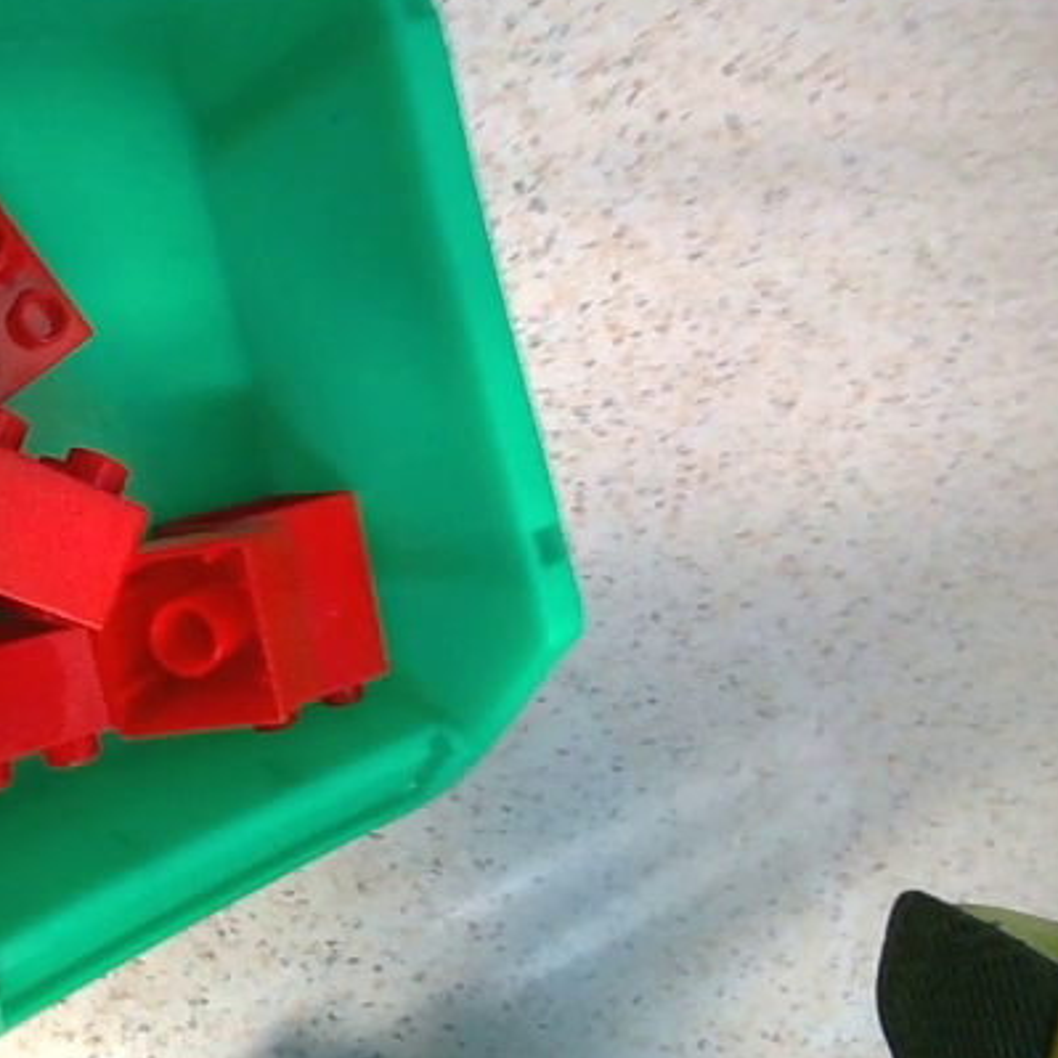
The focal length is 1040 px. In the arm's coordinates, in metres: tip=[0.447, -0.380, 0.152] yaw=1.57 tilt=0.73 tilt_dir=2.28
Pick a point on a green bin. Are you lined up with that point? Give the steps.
Green bin: at (324, 125)
Where the gripper would land if it went straight down: (66, 759)
Error right in the picture ≈ 0.038 m
Error up in the picture ≈ 0.109 m
Picture right, in the arm's axes = (cos(yaw), sin(yaw)) = (cos(1.57), sin(1.57)) = (0.001, 1.000)
Picture up, in the arm's axes = (-sin(yaw), cos(yaw)) = (-1.000, 0.001)
Move = error right * picture right + error up * picture up = 0.038 * (0.001, 1.000) + 0.109 * (-1.000, 0.001) = (-0.109, 0.038) m
Target = tip + move = (0.447, -0.380) + (-0.109, 0.038) = (0.338, -0.342) m
Length of the move = sqrt((-0.109)^2 + 0.038^2) = 0.115 m
Lined up (within 0.02 m)? 0.115 >= 0.02, so no
